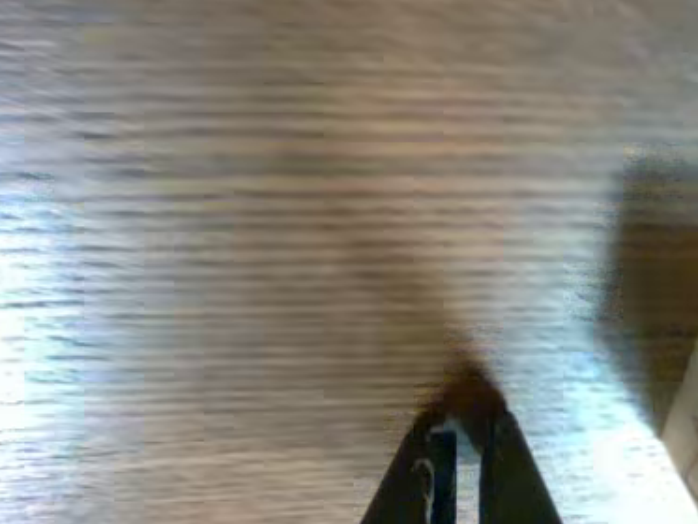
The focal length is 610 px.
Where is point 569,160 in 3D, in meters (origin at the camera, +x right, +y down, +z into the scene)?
(0.028, -0.013, 0.072)

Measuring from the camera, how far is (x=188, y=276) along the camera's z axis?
3.27 inches

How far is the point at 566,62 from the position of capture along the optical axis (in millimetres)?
67

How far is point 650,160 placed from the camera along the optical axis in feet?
0.236

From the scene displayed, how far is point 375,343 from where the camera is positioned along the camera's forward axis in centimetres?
8.8

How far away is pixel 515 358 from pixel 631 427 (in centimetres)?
2.6

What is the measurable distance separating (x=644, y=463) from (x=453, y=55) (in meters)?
0.076

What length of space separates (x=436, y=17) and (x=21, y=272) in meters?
0.061

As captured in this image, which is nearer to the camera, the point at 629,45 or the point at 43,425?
the point at 629,45

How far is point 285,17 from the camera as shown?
66mm

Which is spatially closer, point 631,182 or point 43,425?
point 631,182

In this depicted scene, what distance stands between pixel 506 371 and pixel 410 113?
42 mm

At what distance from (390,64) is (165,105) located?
0.026 metres

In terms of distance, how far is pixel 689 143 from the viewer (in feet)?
0.231

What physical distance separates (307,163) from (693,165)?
0.049 m

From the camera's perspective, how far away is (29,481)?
0.103 m

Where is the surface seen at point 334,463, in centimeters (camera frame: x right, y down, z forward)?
(-0.2, 3.2, 9.9)

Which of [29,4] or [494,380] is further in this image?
[494,380]

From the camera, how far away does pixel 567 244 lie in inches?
3.08

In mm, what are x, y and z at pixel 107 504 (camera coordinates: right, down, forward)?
(-38, 39, 105)

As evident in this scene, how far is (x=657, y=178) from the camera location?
73 mm
